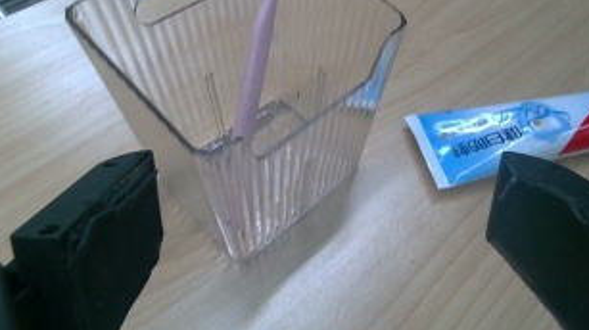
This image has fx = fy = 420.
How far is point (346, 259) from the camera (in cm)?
22.8
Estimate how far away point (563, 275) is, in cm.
7.5
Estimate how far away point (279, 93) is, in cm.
28.7
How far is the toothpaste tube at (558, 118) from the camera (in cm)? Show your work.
Real size ≈ 3.9 cm
Edge pixels: (555, 96), (564, 157)
Size in the image = sqrt((564 - 555)^2 + (157 - 96)^2) = 62 px
Depth = focal length * real size / size in the image = 420 * 3.9 / 62 = 26.4 cm
